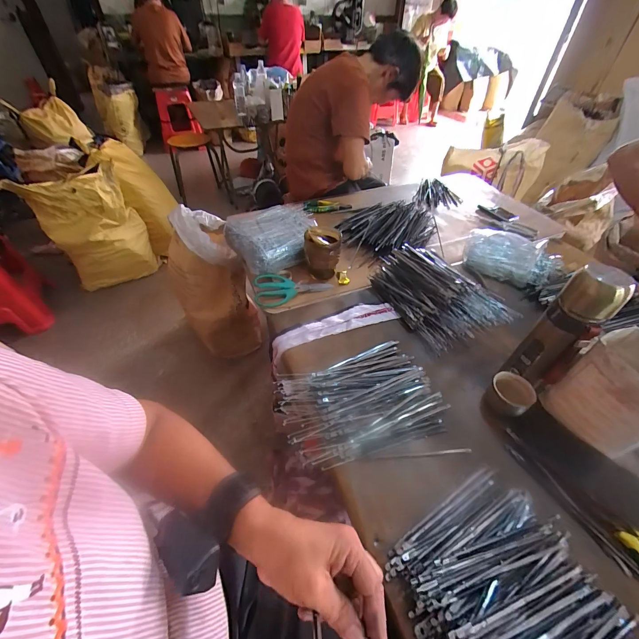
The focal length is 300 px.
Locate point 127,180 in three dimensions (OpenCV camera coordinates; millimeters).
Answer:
(-956, -693, 1498)

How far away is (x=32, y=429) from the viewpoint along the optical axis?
190mm

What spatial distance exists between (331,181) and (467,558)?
1.206 m

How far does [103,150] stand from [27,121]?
0.868 meters

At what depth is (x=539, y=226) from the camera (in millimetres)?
986

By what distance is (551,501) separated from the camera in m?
0.411

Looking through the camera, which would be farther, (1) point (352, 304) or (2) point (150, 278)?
(2) point (150, 278)

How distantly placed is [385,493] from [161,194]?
1752 mm

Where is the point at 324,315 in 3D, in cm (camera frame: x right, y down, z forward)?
(1.0, -0.9, 65.6)

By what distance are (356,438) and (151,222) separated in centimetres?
169.7

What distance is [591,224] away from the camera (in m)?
1.298

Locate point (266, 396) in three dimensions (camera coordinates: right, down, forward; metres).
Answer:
(-0.219, 0.321, 1.258)

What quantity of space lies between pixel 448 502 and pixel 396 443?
97 millimetres

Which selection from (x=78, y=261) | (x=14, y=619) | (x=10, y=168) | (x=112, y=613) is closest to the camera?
(x=14, y=619)

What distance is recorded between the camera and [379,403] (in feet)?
1.636

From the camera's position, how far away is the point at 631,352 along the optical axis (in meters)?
0.442

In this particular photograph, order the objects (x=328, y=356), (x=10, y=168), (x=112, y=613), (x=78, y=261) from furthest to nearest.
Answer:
1. (x=10, y=168)
2. (x=78, y=261)
3. (x=328, y=356)
4. (x=112, y=613)

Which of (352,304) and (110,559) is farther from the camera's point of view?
(352,304)

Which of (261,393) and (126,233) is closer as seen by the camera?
(261,393)

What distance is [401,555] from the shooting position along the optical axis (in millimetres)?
369

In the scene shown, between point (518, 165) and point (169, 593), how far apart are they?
6.091ft

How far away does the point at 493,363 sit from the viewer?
589 mm

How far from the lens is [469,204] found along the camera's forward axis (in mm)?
1126
